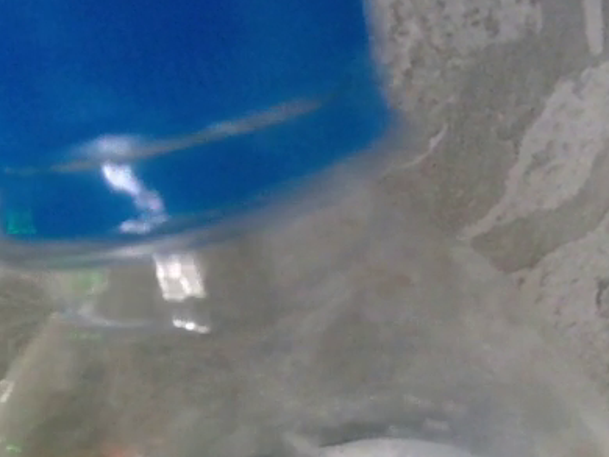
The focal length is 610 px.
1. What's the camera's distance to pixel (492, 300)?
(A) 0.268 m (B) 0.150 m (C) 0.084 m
(C)
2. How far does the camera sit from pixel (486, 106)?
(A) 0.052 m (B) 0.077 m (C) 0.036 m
(B)
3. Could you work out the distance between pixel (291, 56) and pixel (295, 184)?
0.014 m
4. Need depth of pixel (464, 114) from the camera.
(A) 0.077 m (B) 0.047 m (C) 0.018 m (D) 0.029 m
(A)
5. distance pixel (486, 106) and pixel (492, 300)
0.026 m
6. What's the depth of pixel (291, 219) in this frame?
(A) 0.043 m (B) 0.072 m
(B)
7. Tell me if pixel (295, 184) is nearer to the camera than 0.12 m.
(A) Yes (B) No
(A)
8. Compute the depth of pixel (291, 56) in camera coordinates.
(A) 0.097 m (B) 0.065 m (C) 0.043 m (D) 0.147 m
(B)
